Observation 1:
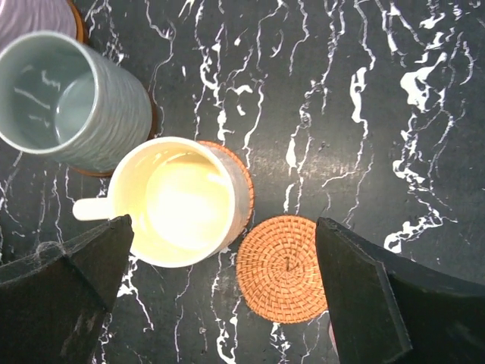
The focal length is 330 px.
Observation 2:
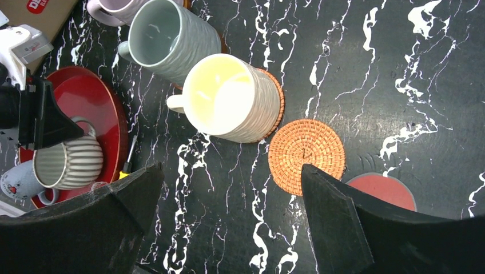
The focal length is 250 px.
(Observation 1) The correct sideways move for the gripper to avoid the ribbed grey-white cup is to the right.
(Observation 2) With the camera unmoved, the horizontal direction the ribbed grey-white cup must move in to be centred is right.
